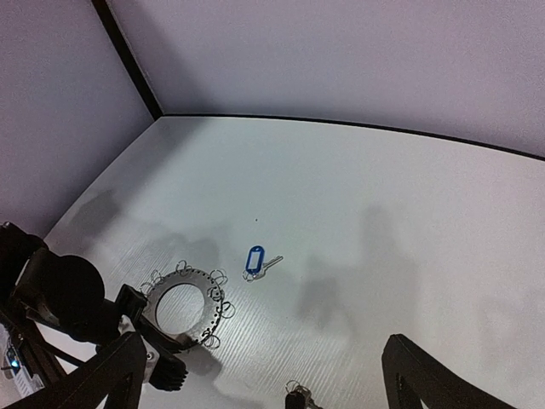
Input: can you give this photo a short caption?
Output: robot arm and keys at a white table
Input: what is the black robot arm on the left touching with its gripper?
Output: it's touching a flat round ring with small wire loops around its edge.
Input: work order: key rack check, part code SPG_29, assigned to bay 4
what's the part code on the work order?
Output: SPG_29
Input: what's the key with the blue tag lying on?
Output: it's lying on a white tabletop.
Input: How far would the fingers have to move in a straight line to touch the blue-tagged key at (x=255, y=261)? (Unit: centimetres) Reply in plain English.
Output: Distance from the claw tips to the blue-tagged key at (x=255, y=261) is estimated at 34.1 cm.
